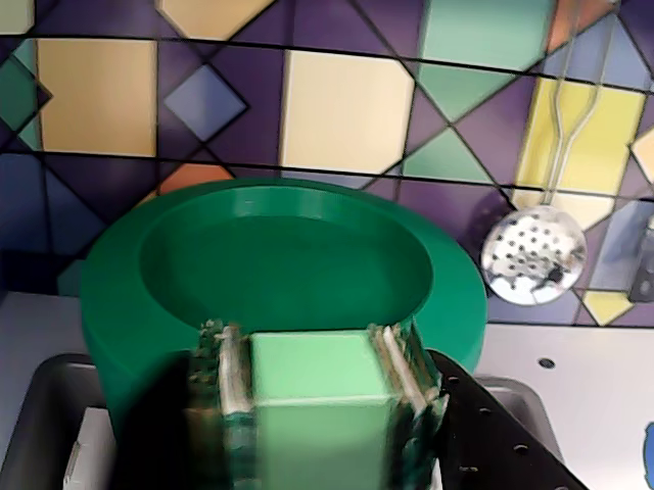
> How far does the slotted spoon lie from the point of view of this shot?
Approximately 33.2 cm.
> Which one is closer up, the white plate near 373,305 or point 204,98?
No white plate visible.
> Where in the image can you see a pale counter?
573,377
